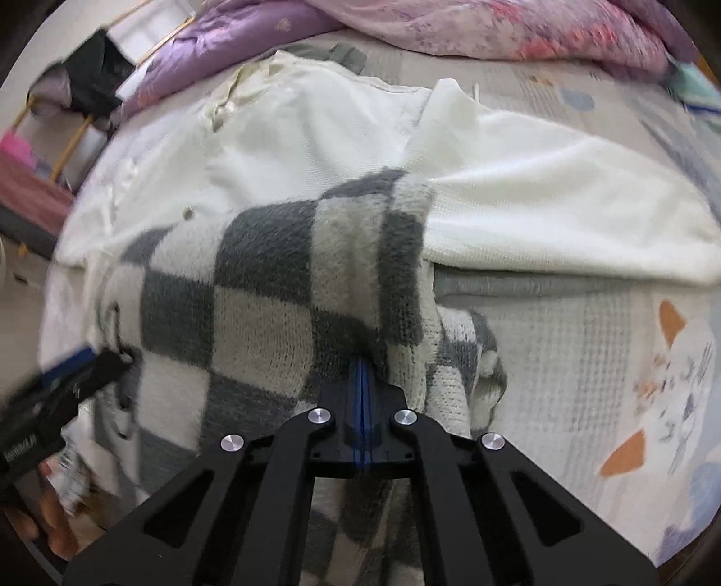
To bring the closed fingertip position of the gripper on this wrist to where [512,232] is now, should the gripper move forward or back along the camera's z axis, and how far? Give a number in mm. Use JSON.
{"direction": "forward", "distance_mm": 23}

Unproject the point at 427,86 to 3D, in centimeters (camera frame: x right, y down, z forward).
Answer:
(7.1, -22.0, 22.9)

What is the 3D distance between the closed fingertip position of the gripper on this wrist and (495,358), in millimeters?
75

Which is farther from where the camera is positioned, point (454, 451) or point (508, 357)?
point (508, 357)

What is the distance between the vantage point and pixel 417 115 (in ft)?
0.716

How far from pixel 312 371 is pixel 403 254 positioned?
0.063 meters

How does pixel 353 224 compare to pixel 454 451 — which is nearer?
pixel 454 451

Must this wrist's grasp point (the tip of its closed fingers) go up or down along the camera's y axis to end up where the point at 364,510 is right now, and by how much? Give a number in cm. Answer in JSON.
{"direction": "down", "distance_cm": 6.1}

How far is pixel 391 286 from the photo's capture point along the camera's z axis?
9.7 cm

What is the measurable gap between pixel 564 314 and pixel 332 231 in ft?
0.537

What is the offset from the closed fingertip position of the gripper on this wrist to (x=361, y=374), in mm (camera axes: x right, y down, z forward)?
(-1, -7, -29)

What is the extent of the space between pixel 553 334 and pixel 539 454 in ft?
0.270

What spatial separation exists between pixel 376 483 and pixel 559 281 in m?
0.163

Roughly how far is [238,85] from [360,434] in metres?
0.473

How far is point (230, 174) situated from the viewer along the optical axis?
25.2cm

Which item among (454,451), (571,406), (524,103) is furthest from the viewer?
(524,103)

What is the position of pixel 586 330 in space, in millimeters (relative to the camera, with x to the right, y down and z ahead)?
(160, 26, 147)

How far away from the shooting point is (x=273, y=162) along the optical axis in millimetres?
238

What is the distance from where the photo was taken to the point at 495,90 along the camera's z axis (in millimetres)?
218

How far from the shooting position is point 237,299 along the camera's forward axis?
116 millimetres

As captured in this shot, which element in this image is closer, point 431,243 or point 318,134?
point 431,243

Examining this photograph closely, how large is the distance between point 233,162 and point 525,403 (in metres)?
0.343

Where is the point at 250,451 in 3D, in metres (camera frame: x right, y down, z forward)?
(-0.032, 0.045, 0.066)

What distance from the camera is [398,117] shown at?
0.732 ft

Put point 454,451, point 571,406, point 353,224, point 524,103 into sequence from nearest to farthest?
point 454,451
point 353,224
point 571,406
point 524,103

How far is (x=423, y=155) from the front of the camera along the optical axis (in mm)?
195

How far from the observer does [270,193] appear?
22.9cm
